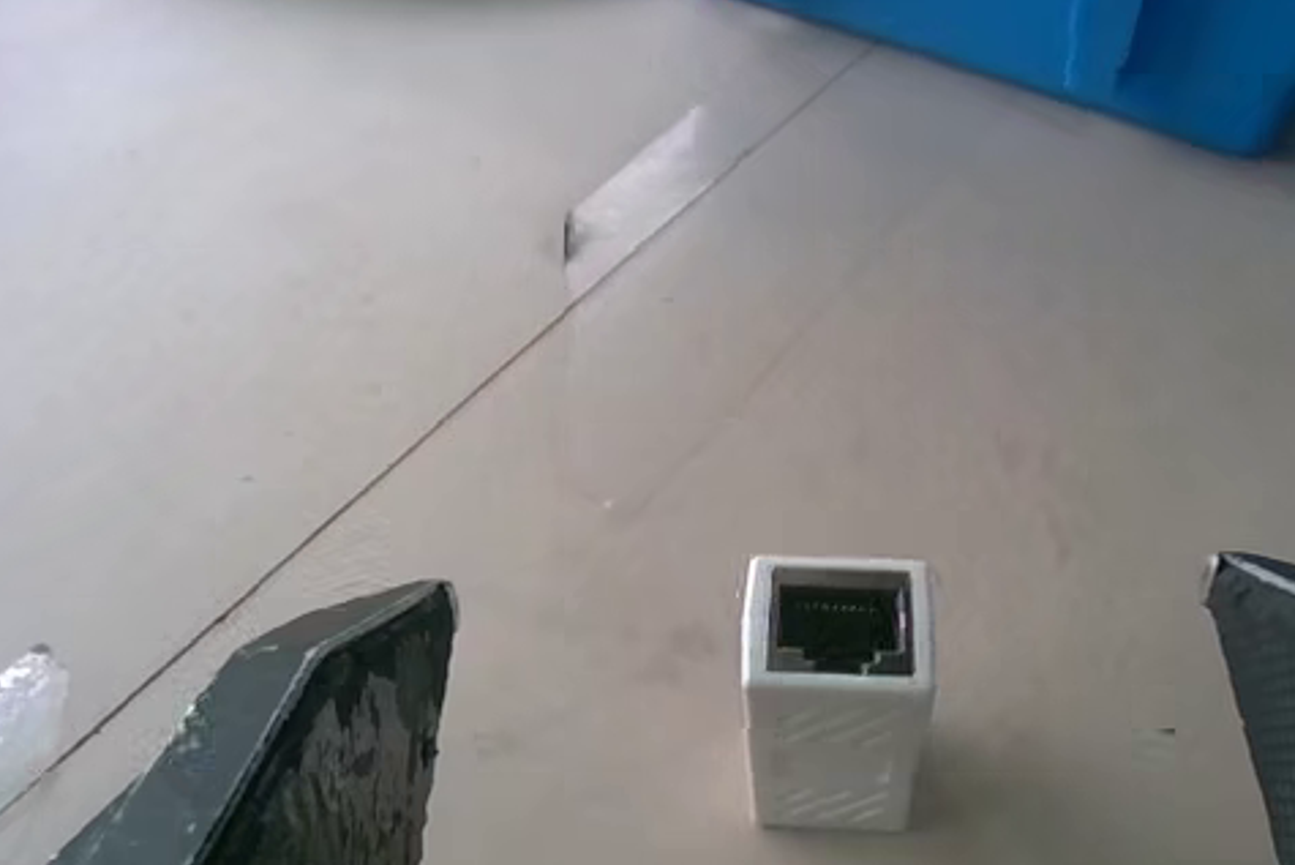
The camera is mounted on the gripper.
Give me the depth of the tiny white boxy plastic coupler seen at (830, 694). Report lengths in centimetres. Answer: 11.7 cm.
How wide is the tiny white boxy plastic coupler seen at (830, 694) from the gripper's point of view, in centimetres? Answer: 2.0 cm.
